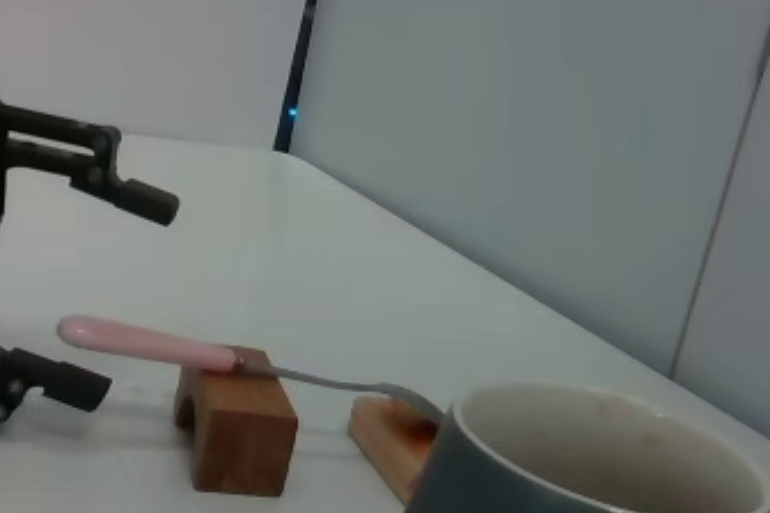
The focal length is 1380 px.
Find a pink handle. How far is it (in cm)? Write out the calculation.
Position in the image: (95, 335)
Opposite edges: (57, 328), (236, 359)
Span in the image = √((236 − 57)² + (359 − 328)²) = 182 px
Actual span ≈ 6.0 cm
Depth = focal length × actual span / span in the image = 1380 × 6.0 / 182 = 45.5 cm
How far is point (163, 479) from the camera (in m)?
0.446
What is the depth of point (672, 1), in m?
0.695
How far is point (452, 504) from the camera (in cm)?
30.8
